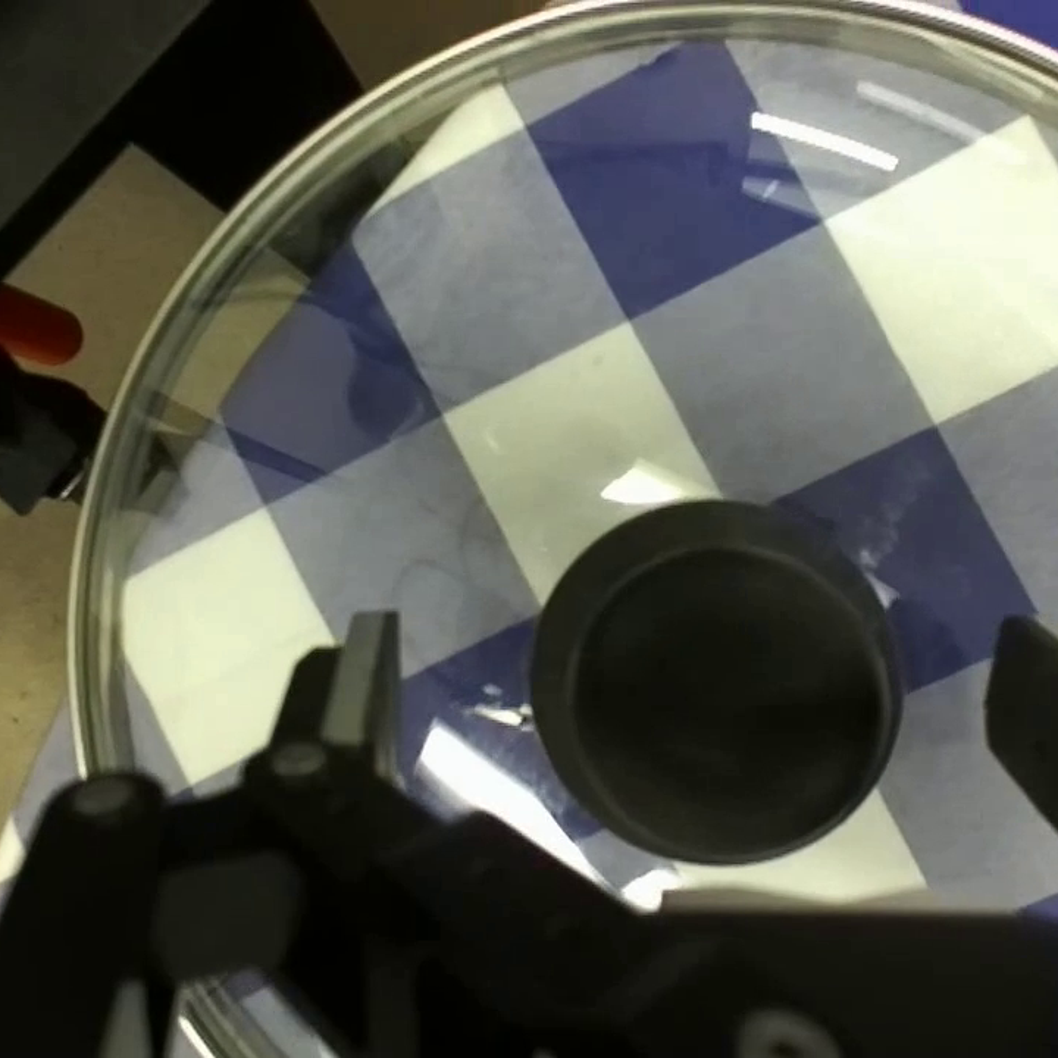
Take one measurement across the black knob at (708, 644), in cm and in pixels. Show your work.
Physical span ≈ 5.5 cm
Endpoints: (688, 503), (740, 862)
Apparent span = sqrt((740 - 688)^2 + (862 - 503)^2) = 363 px
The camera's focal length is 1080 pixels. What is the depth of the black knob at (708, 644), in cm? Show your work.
Distance from the camera = focal length * physical span / apparent span = 1080 * 5.5 / 363 = 16.4 cm
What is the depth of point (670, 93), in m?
0.209
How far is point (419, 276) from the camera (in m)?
0.220
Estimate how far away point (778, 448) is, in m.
0.209
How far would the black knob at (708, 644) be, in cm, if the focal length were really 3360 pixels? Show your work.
Distance from the camera = focal length * physical span / apparent span = 3360 * 5.5 / 363 = 50.9 cm
